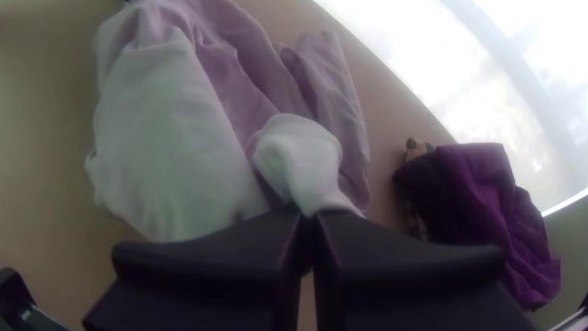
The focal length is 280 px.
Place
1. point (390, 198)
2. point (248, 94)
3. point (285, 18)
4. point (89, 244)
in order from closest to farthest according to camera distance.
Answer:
point (89, 244)
point (248, 94)
point (390, 198)
point (285, 18)

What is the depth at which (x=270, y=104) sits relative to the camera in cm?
29.3

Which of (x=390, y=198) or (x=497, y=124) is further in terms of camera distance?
(x=497, y=124)

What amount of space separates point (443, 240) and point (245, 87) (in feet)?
0.961

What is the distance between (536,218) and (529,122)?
390 millimetres

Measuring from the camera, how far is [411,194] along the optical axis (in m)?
0.336

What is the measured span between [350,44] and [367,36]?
0.247 meters

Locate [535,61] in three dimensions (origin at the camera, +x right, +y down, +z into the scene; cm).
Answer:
(55.8, -22.2, 41.8)

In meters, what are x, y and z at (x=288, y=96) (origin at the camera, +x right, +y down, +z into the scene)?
(-0.007, -0.077, 0.306)

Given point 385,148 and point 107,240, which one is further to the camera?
point 385,148

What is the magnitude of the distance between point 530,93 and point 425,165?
17.82 inches

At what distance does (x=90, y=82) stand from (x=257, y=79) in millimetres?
206

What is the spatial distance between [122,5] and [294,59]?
281mm

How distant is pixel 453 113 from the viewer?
2.118 feet

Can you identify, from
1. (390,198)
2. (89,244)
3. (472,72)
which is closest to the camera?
(89,244)

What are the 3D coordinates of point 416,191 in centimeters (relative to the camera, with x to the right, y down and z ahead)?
(15.7, 3.7, 33.1)

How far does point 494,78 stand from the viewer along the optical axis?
0.518 m

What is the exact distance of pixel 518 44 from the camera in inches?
16.81

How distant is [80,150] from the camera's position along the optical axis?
217 millimetres

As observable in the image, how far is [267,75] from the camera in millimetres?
307

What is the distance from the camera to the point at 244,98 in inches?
11.16

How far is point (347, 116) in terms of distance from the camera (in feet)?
0.958
